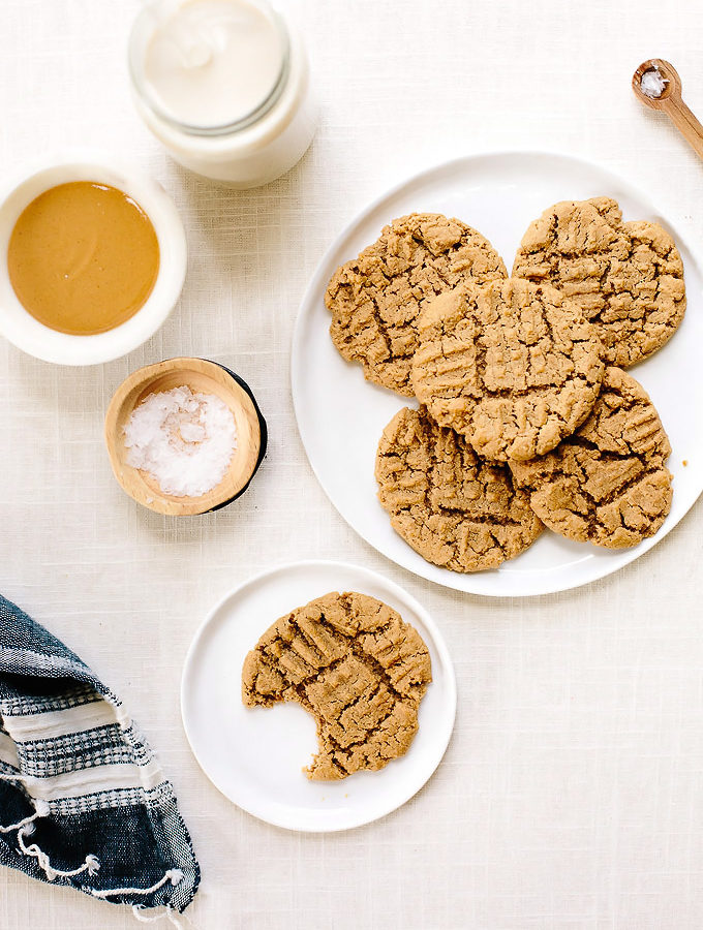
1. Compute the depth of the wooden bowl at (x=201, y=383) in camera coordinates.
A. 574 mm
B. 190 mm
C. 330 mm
A
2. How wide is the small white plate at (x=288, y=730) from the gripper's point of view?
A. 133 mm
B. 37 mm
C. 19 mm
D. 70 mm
A
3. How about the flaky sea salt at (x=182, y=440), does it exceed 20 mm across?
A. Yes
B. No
A
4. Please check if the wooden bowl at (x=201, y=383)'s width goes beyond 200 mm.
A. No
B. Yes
A
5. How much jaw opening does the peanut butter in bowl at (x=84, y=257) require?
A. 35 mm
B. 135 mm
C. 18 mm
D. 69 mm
D
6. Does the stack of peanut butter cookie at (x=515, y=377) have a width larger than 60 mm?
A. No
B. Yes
B
